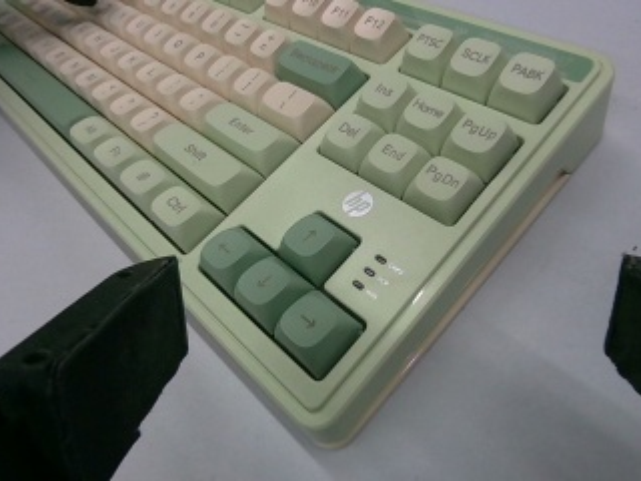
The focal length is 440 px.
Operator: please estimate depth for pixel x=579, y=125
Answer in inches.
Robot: 5.3
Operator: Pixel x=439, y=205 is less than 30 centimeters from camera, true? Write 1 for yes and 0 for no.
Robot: 1
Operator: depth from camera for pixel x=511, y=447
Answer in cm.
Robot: 11.0
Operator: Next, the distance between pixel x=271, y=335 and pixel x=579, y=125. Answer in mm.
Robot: 117
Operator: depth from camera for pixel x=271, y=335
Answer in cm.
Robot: 12.1
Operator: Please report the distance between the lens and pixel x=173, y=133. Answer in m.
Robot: 0.173
